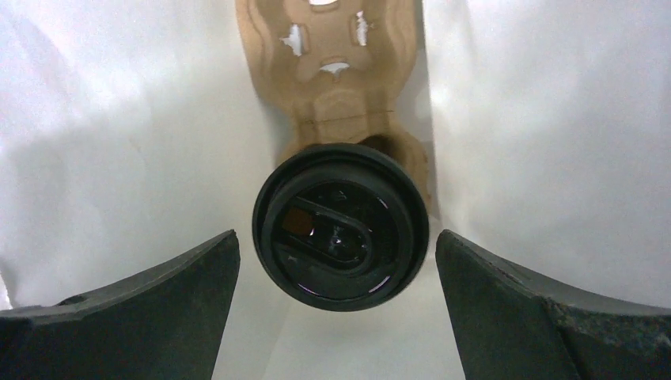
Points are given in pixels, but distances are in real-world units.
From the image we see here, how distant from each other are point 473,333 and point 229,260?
0.092 m

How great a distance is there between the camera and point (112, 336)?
0.218 feet

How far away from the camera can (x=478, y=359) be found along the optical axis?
0.104 metres

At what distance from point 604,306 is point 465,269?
0.048 m

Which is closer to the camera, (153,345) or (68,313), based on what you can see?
(68,313)

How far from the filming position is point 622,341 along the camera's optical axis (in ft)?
0.168

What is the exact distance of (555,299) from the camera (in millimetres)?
72

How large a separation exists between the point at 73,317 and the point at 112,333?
0.011 m

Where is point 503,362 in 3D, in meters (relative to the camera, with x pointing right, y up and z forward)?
(0.043, -0.044, 0.088)

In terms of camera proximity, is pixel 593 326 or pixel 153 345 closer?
pixel 593 326

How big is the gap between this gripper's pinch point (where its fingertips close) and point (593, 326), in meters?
0.103

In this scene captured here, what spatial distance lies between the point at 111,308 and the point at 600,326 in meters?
0.089

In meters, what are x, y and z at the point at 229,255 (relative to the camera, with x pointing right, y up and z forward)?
(-0.043, -0.024, 0.135)

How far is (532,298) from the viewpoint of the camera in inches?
2.98

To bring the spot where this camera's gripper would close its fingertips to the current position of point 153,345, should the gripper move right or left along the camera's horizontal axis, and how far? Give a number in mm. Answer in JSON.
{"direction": "left", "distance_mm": 43}

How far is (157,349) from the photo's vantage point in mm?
82

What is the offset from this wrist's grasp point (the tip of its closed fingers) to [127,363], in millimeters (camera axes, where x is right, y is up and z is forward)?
(-44, -18, -78)

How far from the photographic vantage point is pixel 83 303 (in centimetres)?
7.3

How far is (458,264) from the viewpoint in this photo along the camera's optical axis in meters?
0.120

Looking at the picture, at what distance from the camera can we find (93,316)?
0.062m

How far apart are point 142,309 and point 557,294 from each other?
0.311ft

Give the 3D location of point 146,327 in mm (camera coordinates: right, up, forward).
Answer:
(-44, -31, 78)

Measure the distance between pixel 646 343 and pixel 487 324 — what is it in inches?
2.02
